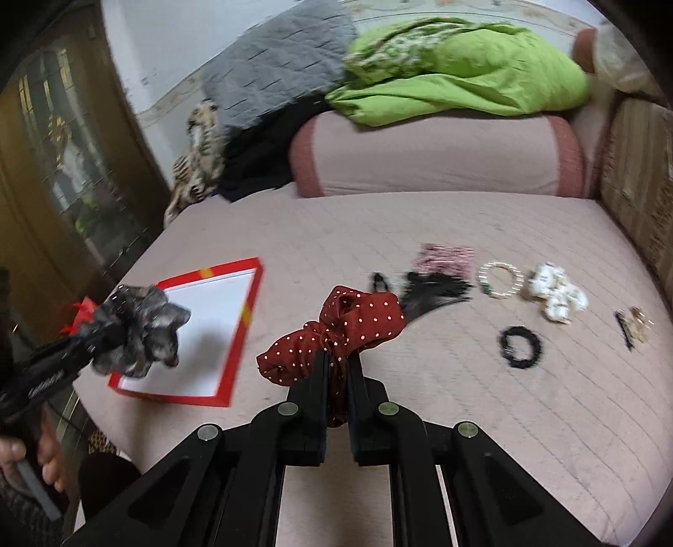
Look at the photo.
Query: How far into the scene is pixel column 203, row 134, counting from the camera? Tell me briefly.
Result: 28 in.
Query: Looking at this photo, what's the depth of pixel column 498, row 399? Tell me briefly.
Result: Roughly 8 in from the viewpoint.
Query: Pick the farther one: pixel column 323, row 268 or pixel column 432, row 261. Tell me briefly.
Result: Pixel column 323, row 268.
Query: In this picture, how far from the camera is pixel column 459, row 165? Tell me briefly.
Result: Depth: 19 in.
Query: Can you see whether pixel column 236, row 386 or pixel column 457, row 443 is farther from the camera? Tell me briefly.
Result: Pixel column 236, row 386 is the farther one.
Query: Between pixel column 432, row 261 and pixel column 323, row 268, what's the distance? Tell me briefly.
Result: Best guess: 7 in.
